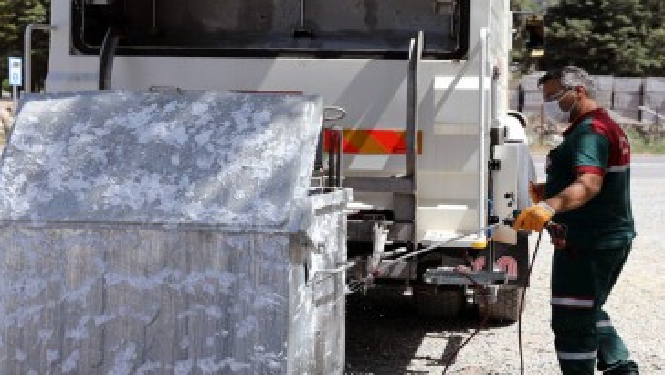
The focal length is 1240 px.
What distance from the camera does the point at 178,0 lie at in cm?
763

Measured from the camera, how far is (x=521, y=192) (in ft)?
23.8

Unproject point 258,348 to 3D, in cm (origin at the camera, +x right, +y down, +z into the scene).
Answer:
(-27, 59, 463)

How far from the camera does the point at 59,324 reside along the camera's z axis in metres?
4.80

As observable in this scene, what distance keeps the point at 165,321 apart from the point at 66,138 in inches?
33.1

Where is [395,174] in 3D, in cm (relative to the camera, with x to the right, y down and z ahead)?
(32, -6, 627)

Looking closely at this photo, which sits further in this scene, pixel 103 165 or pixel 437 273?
pixel 437 273

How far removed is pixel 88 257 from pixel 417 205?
2.02 meters

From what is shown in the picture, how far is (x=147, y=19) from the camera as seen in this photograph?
295 inches

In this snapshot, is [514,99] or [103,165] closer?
[103,165]

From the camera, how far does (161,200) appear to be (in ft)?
15.5

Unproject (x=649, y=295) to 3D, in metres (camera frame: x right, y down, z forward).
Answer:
(2.44, 0.83, 9.51)

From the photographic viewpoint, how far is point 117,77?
6513mm

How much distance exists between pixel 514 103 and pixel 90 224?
29.7 metres

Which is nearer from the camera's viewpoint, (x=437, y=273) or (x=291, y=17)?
(x=437, y=273)

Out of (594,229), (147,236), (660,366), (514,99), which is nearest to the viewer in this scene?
(147,236)

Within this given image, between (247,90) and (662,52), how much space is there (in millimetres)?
48252

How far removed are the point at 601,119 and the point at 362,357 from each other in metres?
2.21

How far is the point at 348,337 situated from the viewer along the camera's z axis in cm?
778

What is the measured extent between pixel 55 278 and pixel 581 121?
250 cm

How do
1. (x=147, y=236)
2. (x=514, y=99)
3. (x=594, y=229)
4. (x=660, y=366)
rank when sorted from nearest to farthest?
(x=147, y=236), (x=594, y=229), (x=660, y=366), (x=514, y=99)

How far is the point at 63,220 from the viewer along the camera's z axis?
4.74m

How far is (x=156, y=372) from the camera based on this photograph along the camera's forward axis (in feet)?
15.5
